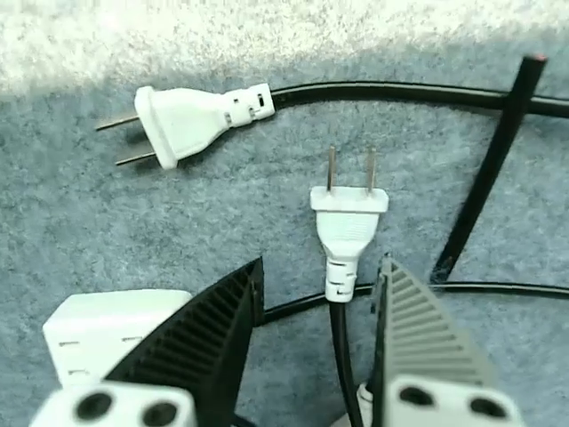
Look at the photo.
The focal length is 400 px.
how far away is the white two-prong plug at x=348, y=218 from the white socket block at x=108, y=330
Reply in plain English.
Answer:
89 mm or so.
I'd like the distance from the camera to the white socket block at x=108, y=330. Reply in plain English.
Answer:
I'd say 136 mm.
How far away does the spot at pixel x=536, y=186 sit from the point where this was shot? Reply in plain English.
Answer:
It's roughly 126 mm from the lens.
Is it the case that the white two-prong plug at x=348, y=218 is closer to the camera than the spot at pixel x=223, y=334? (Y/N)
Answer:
N
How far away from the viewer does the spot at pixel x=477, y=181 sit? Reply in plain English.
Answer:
About 127 mm.
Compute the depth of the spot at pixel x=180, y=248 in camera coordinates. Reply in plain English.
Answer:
147 mm from the camera.
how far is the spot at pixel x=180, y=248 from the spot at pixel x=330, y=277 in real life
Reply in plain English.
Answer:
About 56 mm.
